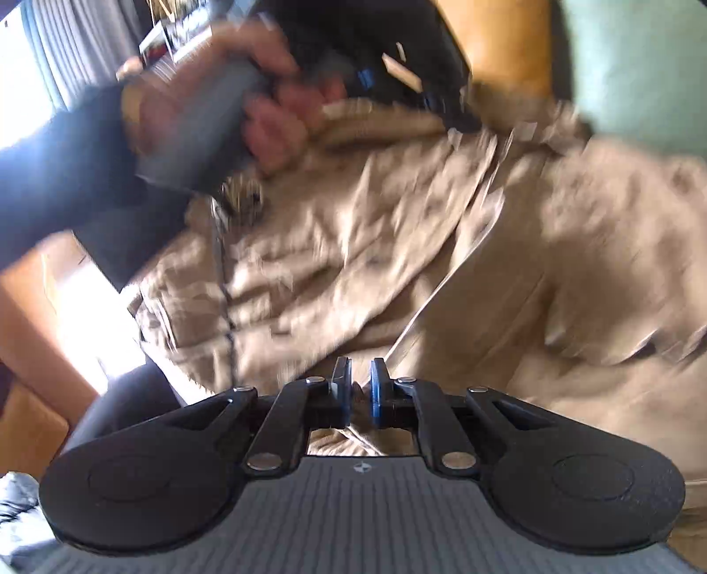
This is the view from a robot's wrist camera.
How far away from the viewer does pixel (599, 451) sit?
4.9 cm
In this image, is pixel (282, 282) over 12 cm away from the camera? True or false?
True
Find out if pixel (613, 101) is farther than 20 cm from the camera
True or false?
True
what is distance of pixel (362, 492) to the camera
4.9 cm
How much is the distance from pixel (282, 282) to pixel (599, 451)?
25.7 cm
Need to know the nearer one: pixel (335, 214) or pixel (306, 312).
Pixel (306, 312)
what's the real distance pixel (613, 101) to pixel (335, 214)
46.5 cm
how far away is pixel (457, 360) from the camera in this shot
18.1 cm
